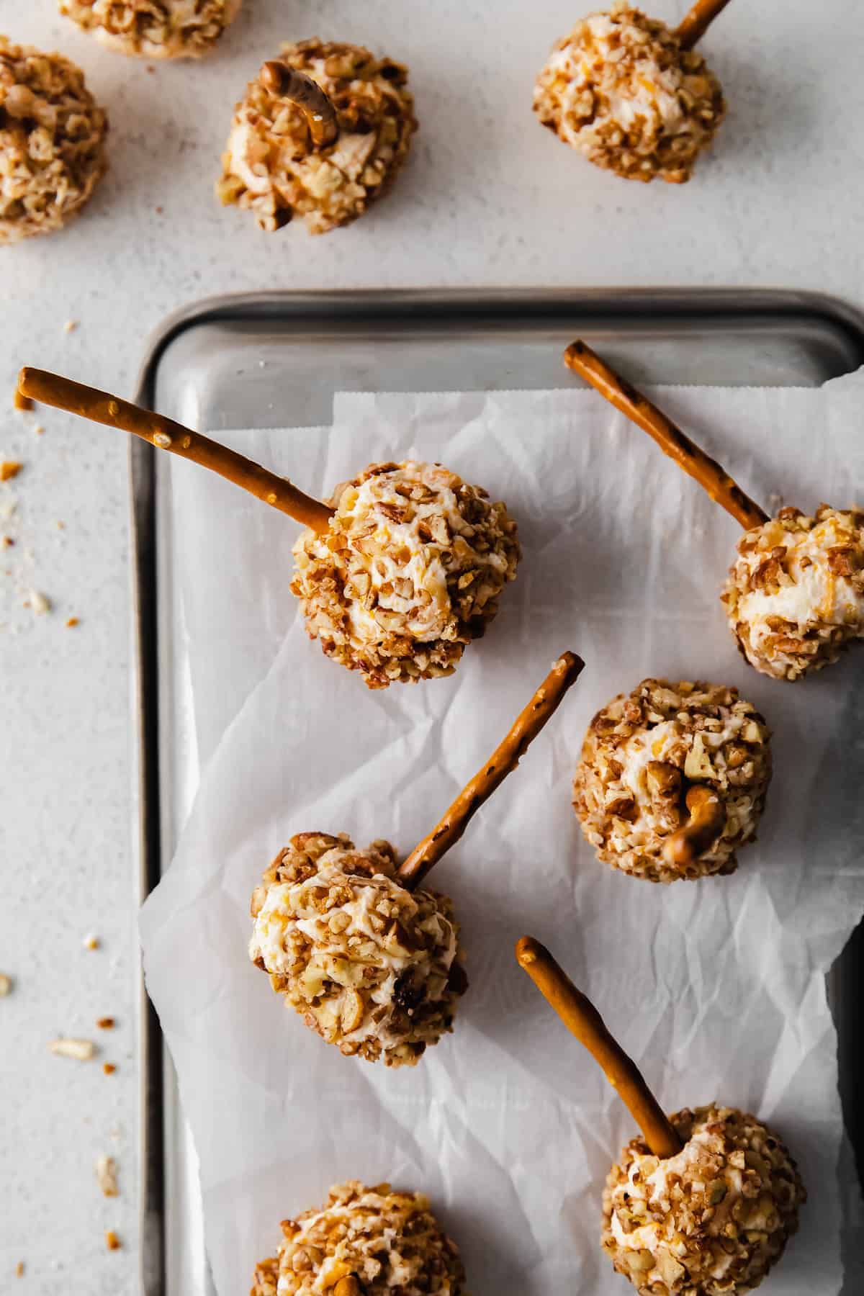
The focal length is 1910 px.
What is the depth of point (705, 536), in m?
0.354
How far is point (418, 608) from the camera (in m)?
0.324
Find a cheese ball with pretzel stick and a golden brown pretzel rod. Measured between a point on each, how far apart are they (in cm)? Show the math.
Cheese ball with pretzel stick: at (381, 916), depth ≈ 32.7 cm
Golden brown pretzel rod: at (173, 443), depth ≈ 32.5 cm
Offset in the image plane ≈ 8.8 cm
Depth offset = 32.7 - 32.5 = 0.2 cm
Distance = sqrt(offset in the image plane^2 + depth offset^2) = sqrt(8.8^2 + 0.2^2) = 8.8 cm
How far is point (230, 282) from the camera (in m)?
0.370
